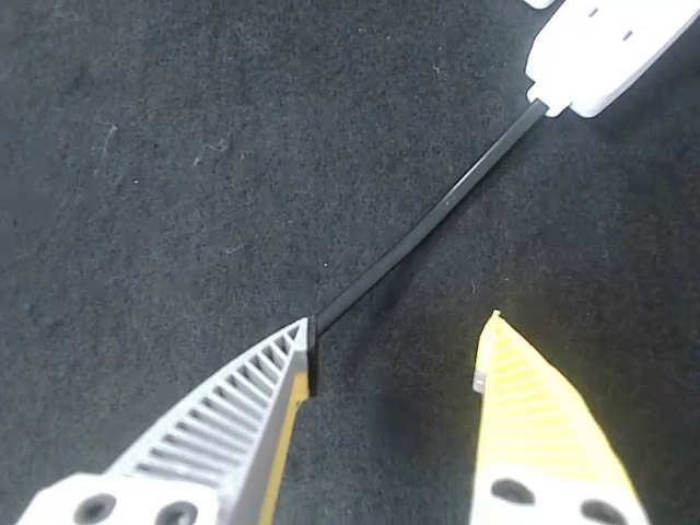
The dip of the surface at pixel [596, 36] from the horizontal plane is 20°.
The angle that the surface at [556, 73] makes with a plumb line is 38°.
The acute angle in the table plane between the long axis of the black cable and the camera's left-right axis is 44°.
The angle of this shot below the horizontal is 77°.
